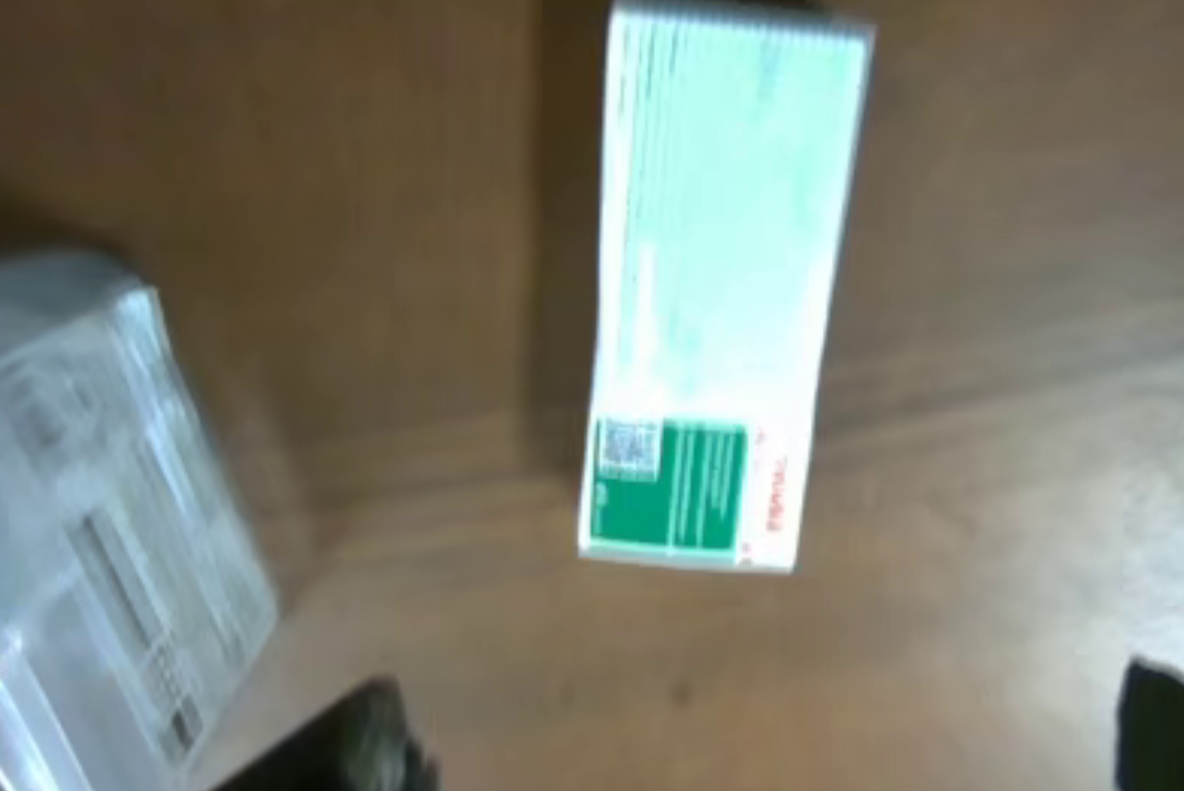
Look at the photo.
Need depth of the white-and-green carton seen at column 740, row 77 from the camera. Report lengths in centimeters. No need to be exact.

20

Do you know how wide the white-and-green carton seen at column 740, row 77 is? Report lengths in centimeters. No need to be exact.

5

